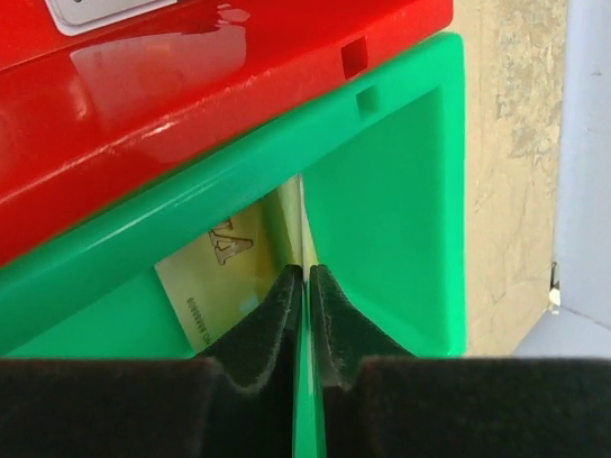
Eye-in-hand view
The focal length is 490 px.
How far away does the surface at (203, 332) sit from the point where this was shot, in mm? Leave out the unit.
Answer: 190
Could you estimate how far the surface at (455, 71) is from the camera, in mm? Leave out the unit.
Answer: 116
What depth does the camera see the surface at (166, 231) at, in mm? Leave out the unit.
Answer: 81
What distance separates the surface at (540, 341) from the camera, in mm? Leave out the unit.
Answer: 502
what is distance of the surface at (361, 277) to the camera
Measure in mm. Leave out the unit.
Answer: 186
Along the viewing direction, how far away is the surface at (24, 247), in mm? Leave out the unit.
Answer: 68
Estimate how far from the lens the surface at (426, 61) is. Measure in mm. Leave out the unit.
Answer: 109
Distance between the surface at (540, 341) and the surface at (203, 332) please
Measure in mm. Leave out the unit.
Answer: 428
